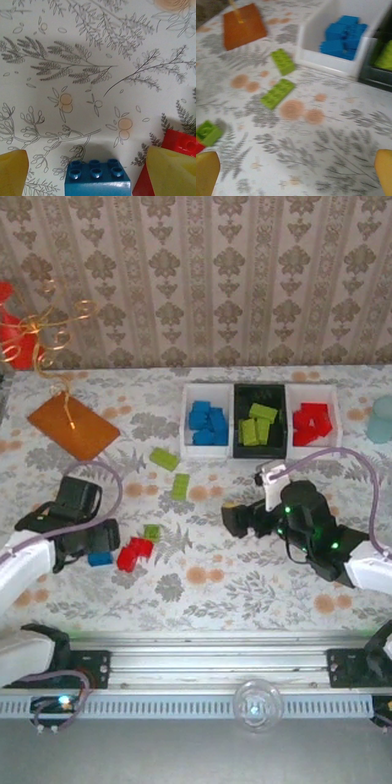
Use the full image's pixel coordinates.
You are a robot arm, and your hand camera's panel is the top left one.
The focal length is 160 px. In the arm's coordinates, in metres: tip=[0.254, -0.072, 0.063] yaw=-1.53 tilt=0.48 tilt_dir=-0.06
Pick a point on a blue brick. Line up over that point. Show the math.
Blue brick: pixel (97, 177)
Where the gripper would land: (84, 137)
Error right in the image ≈ 0.008 m
Error up in the image ≈ -0.024 m
Image right, in the arm's axes = (cos(yaw), sin(yaw)) = (cos(-1.53), sin(-1.53)) = (0.041, -0.999)
Image up, in the arm's axes = (-sin(yaw), cos(yaw)) = (0.999, 0.041)
Move = error right · image right + error up · image up = 0.008 · (0.041, -0.999) + (-0.024) · (0.999, 0.041) = (-0.024, -0.009) m
Target = tip + move = (0.254, -0.072) + (-0.024, -0.009) = (0.230, -0.081) m
Length of the move = √((-0.024)² + (-0.009)²) = 0.026 m
Lined up before the move (within 0.02 m)? 0.026 ≥ 0.02, so no
